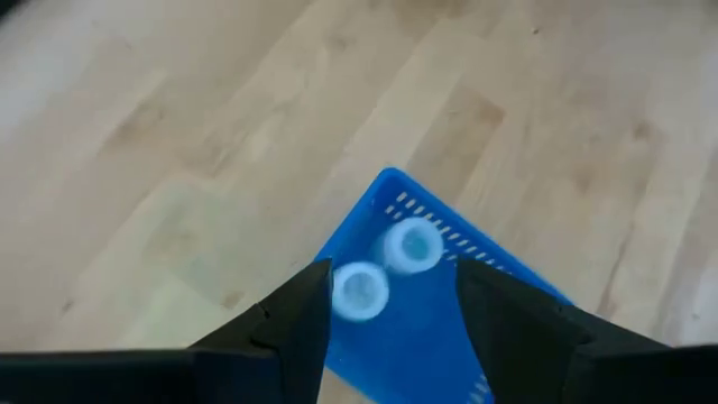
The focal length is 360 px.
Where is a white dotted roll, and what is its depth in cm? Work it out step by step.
Pixel: (360, 292)
Opposite edges: (360, 262), (360, 320)
Span in the image = 320 - 262 = 58 px
Actual span ≈ 3.1 cm
Distance from the camera = focal length · actual span / span in the image = 360 · 3.1 / 58 = 19.2 cm
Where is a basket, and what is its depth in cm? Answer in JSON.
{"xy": [402, 357], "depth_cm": 24.8}
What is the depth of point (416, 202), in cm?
22.9
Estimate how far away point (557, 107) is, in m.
0.316
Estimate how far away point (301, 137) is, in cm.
27.4
